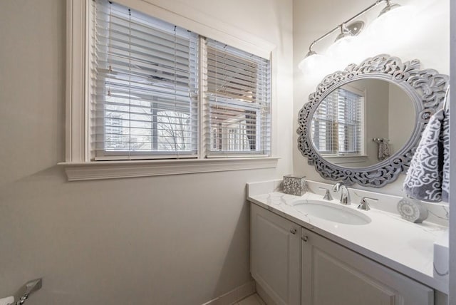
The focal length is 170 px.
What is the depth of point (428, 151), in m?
0.482
